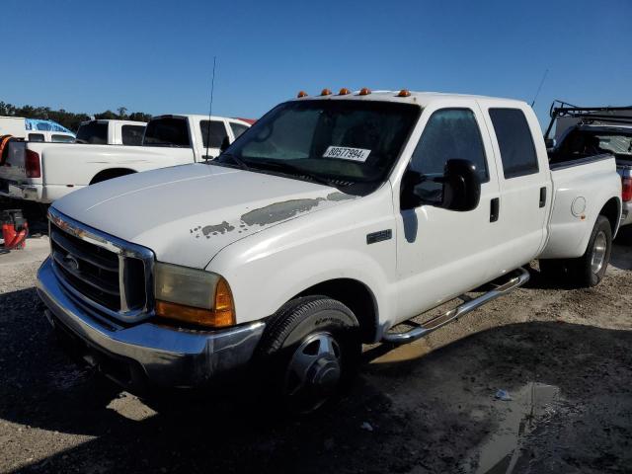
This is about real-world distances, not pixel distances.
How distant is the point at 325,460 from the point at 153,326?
3.74 ft

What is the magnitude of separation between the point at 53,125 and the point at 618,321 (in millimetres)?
26895

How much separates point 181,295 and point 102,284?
21.9 inches

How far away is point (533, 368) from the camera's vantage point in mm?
3719

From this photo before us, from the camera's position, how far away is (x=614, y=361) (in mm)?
3838

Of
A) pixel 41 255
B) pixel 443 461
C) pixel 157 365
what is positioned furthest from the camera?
pixel 41 255

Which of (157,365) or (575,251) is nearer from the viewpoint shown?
(157,365)

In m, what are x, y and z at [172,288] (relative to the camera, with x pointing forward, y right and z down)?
(2.29, -0.65, 0.24)

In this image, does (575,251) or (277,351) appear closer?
(277,351)

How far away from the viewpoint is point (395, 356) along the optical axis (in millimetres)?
3840

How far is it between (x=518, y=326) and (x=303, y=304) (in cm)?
271

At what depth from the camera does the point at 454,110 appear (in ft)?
11.7

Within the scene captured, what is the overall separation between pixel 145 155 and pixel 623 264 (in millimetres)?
7069

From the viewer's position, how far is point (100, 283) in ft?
8.44

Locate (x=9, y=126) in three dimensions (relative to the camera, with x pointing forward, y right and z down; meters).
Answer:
(21.81, -13.27, -4.77)

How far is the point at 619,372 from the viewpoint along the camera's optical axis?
3654 millimetres

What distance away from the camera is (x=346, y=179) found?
3.13m

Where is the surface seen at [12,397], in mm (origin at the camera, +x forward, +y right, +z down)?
(3096, -1865, 986)

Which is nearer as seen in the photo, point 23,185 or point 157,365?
point 157,365

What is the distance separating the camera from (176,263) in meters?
2.28

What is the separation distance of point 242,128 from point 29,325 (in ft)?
20.9

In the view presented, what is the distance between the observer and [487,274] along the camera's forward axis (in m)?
3.92

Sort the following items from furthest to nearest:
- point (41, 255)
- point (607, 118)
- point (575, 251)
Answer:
point (607, 118)
point (41, 255)
point (575, 251)
